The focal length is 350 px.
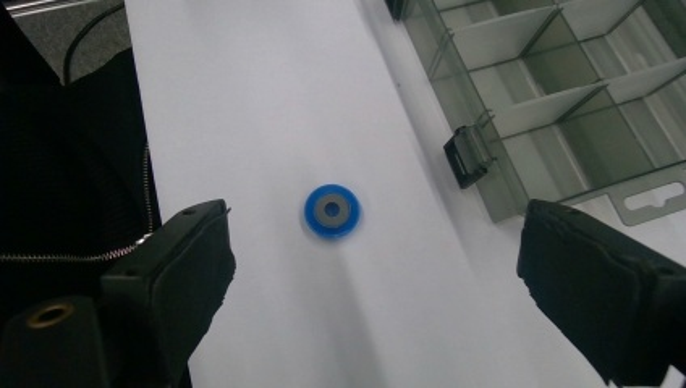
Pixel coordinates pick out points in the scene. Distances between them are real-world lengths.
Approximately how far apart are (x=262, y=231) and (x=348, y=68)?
0.11 m

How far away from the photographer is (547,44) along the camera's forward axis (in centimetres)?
19.8

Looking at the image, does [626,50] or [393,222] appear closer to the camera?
[393,222]

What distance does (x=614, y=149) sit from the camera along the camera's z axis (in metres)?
0.18

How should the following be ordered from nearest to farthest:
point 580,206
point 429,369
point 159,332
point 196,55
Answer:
point 159,332
point 429,369
point 580,206
point 196,55

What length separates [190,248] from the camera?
7.1 cm

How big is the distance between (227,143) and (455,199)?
13.3 centimetres

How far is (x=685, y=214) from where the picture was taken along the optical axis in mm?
198

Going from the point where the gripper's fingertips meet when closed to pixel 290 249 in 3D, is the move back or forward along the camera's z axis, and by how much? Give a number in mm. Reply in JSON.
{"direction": "forward", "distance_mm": 73}

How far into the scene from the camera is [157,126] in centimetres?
20.3

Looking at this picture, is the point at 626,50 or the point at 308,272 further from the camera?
the point at 626,50

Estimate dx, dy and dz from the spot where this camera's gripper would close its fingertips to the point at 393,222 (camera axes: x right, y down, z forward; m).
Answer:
(0.019, 0.009, 0.079)

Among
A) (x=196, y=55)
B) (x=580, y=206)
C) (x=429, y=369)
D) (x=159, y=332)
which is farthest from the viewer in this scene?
(x=196, y=55)

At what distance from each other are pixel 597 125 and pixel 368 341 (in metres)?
0.16

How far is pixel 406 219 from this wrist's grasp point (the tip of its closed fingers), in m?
0.08

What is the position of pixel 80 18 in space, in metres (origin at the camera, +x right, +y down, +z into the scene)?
(-0.770, -0.515, 1.025)

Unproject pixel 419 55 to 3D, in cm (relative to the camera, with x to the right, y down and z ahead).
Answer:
(4.8, -8.6, 21.8)

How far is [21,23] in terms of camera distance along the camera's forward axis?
3.334 feet

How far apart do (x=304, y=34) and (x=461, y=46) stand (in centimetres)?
9.8

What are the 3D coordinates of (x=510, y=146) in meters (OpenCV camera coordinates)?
(0.098, -0.028, 0.205)

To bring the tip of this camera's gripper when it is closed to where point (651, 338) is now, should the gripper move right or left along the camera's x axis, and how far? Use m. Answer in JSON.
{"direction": "right", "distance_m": 0.043}

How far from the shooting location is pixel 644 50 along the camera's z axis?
22.2 cm

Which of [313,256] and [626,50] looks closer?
[313,256]

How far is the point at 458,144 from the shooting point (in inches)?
7.09

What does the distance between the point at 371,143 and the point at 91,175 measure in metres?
0.20

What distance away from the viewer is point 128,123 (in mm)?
281

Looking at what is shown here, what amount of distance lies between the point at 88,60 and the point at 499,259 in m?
1.20
